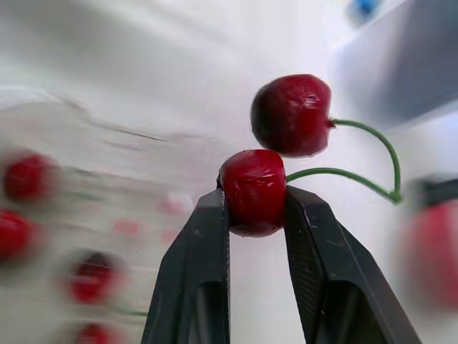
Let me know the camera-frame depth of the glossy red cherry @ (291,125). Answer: Approx. 9.0 cm.
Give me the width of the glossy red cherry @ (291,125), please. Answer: Approx. 2.6 cm.
